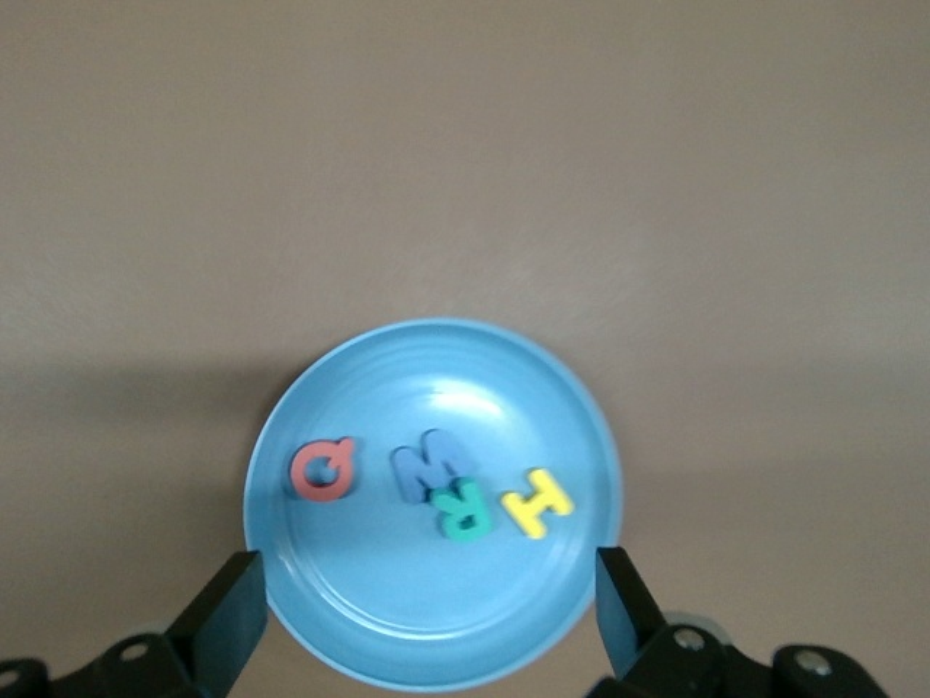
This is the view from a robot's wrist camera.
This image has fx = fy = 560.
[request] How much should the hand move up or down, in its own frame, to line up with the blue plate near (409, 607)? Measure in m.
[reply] It's 0.100 m down.
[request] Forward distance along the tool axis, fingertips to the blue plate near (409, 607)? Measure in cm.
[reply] Close to 13.8 cm.
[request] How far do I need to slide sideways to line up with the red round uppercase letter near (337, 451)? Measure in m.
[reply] Close to 0.058 m left.
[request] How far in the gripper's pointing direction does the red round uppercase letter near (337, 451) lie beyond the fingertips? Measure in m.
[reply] Something like 0.141 m.
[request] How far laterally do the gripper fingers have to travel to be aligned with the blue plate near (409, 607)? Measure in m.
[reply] I'd say 0.021 m left.
